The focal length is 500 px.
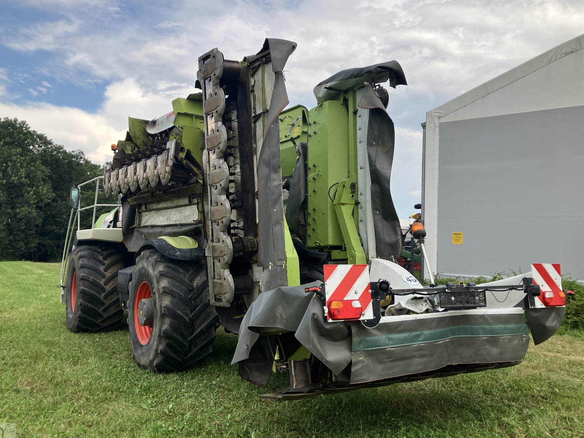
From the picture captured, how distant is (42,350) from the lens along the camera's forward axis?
552 centimetres

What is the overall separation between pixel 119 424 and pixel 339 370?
5.12ft

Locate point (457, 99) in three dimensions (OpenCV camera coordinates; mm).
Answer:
(2898, -2098, 8720)

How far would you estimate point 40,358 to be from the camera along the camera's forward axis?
5170 millimetres

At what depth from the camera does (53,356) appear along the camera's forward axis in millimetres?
5243

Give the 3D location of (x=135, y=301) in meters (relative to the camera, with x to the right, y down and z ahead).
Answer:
(-1.55, 0.82, 4.99)

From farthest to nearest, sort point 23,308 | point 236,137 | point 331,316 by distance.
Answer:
point 23,308 > point 236,137 > point 331,316

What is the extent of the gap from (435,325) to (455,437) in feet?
2.23

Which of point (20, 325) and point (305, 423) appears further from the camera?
point (20, 325)

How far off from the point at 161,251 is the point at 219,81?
1569 mm

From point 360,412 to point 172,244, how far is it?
86.4 inches

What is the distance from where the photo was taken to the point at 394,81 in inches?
177

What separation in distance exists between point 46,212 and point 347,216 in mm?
40703

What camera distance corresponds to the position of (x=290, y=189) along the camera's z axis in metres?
4.96

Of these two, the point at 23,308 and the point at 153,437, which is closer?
the point at 153,437

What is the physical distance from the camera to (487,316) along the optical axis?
10.8 feet

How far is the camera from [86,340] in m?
6.25

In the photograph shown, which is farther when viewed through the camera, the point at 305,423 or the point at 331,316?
the point at 305,423

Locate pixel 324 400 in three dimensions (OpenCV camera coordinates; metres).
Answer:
(0.24, 1.35, 3.73)

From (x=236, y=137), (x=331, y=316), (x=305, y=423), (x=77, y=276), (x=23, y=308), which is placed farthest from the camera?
(x=23, y=308)

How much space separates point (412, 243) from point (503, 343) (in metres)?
5.75

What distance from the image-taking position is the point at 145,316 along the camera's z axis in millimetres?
4595

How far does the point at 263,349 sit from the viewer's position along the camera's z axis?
10.5 ft
